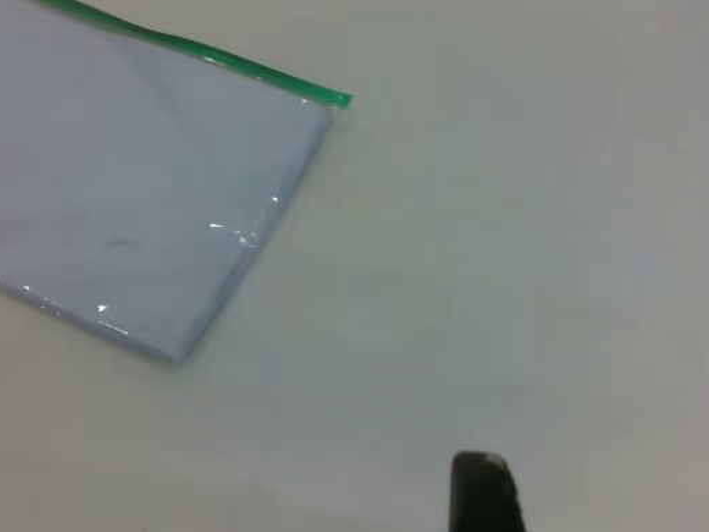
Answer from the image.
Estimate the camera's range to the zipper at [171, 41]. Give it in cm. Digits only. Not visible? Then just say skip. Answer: 60.0
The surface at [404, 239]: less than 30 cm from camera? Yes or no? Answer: no
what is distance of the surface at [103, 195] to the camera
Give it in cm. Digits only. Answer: 52.5
